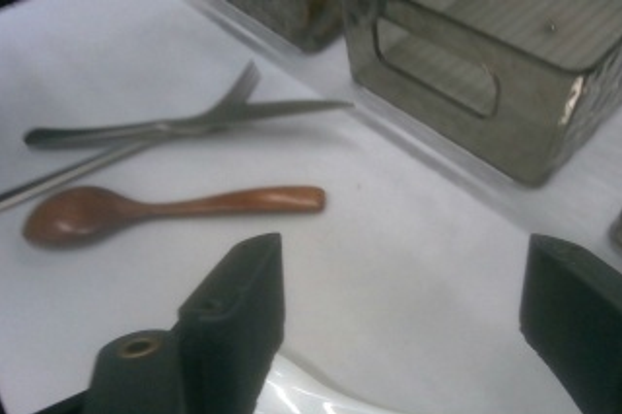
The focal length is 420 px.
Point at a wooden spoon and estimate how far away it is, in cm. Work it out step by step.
Location: (86, 210)
Edge pixels: (26, 222), (290, 186)
Span in the image = √((290 − 26)² + (222 − 186)²) = 266 px
Physical span ≈ 15.2 cm
Depth = focal length × physical span / span in the image = 420 × 15.2 / 266 = 24.0 cm
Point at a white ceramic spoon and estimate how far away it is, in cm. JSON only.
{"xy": [304, 413], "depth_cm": 17.7}
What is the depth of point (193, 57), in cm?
32.6
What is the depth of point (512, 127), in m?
0.21
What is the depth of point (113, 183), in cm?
26.5
